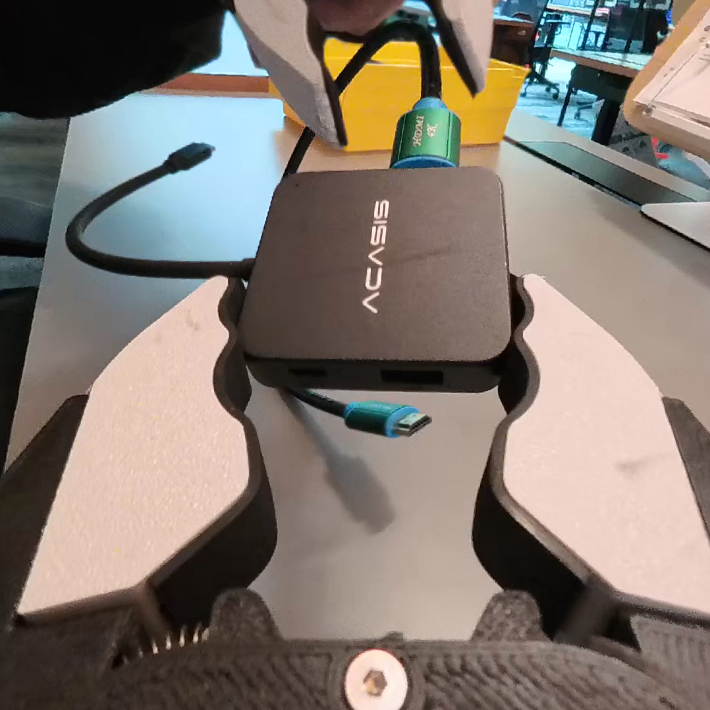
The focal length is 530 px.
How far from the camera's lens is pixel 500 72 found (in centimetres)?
65.2

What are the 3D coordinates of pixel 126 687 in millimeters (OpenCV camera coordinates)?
(-21, 30, 53)

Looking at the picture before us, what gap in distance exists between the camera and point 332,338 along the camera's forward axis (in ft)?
0.371

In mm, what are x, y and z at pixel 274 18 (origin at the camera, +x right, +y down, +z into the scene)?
(-26, -111, 165)

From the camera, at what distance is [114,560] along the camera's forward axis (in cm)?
6.8

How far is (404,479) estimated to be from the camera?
0.243 m

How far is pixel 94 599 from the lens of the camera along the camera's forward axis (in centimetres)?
6.4

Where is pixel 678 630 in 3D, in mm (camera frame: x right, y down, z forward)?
(36, 30, 60)

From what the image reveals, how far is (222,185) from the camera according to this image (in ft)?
1.660

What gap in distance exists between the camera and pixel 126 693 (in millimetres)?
53

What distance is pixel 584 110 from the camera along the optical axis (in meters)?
4.576

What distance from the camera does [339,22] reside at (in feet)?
0.743
